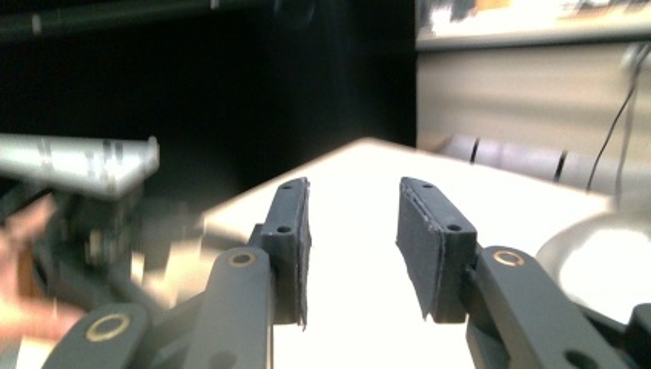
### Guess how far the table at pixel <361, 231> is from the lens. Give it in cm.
~42.8 cm.

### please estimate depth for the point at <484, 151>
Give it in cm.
~194.9 cm.

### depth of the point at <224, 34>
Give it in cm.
~122.5 cm.

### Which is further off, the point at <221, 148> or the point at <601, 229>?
The point at <221, 148>.

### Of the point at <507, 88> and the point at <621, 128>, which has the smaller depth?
The point at <621, 128>.

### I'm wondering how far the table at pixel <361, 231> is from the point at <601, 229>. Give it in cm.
~25.6 cm.

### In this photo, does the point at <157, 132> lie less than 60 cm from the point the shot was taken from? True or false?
False.

